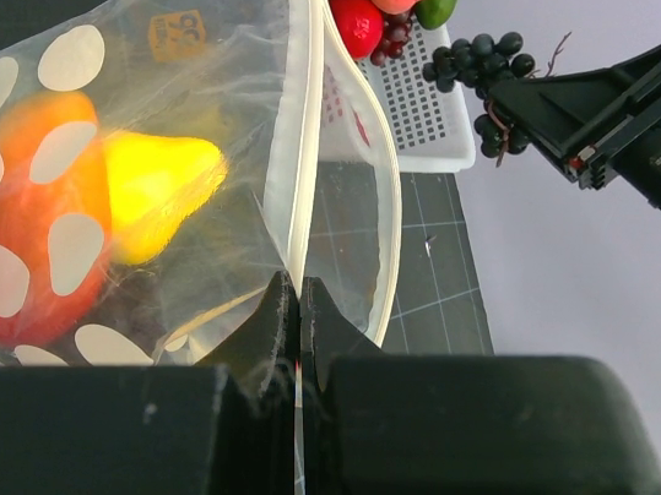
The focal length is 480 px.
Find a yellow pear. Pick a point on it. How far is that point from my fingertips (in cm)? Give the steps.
Where the fingertips would meet: pixel (298, 285), depth ~ 14.9 cm
Yellow pear: pixel (164, 178), depth ~ 16.2 cm
Ahead = object depth - fingertip depth = 16.2 - 14.9 = 1.3 cm
Right of the fingertips ~ -4.5 cm
Down from the fingertips ~ -3.5 cm
Total distance = sqrt(ahead**2 + right**2 + down**2) = sqrt(1.3**2 + (-4.5)**2 + (-3.5)**2) = 5.8 cm
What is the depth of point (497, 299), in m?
0.80
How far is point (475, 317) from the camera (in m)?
0.74
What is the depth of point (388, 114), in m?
0.64
